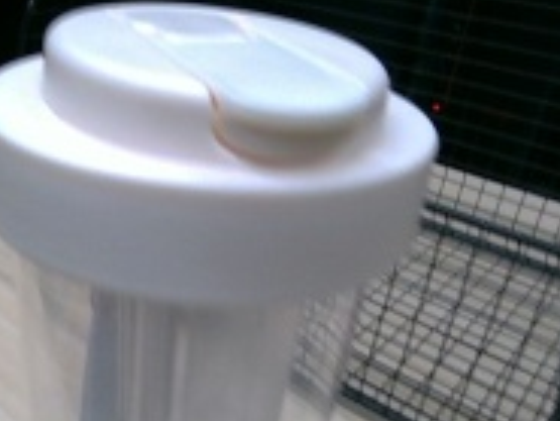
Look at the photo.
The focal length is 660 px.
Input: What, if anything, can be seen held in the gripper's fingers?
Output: Nothing; no gripper is visible
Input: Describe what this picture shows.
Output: A clear container with a round white lid stands close to the camera, with a dark wire mesh on a pale surface behind it.
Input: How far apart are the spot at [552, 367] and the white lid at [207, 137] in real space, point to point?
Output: It's about 31.1 centimetres.
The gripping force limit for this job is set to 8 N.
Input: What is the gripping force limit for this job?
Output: 8 N
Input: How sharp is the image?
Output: Soft and slightly blurry
